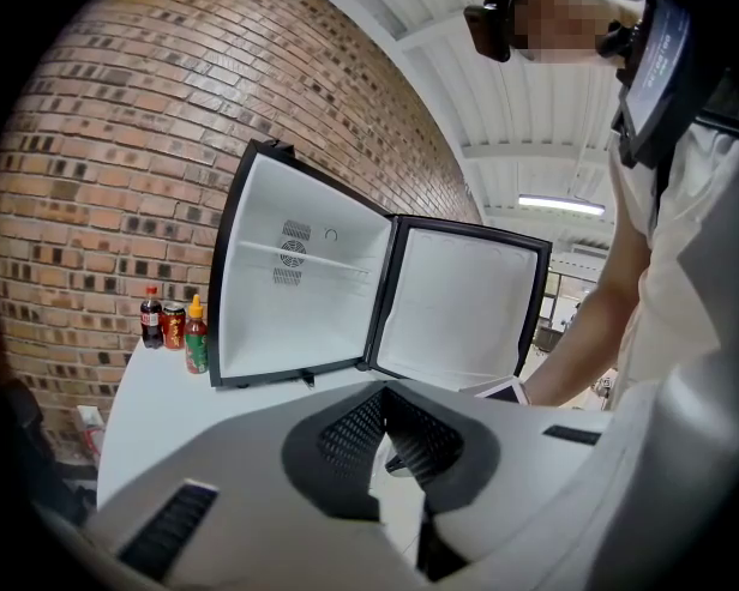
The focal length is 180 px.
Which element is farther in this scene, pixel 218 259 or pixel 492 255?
pixel 492 255

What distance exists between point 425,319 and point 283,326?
0.439m

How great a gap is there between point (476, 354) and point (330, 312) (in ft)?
1.599

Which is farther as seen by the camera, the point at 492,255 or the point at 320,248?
the point at 320,248

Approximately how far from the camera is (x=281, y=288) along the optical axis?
53.3 centimetres

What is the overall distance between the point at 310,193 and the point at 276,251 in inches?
6.05

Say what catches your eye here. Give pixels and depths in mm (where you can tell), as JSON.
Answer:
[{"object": "sauce bottle", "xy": [197, 338]}, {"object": "cola bottle", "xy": [150, 319]}, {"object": "fridge", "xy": [295, 289], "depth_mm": 566}, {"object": "can", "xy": [172, 329]}, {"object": "white table", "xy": [162, 397]}]

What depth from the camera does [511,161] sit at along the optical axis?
144.9 centimetres

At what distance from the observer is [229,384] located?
29.4 cm

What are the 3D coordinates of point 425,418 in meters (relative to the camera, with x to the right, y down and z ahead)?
(0.024, 0.056, 0.070)

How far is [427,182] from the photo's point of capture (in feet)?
4.031

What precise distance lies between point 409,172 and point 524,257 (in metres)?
1.029

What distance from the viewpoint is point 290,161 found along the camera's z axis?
28.0 cm

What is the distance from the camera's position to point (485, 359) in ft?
1.256

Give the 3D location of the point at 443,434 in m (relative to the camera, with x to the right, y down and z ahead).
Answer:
(0.029, 0.056, 0.058)

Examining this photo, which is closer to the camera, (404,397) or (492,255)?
(404,397)

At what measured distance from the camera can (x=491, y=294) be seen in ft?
1.271

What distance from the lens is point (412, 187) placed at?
1.110m
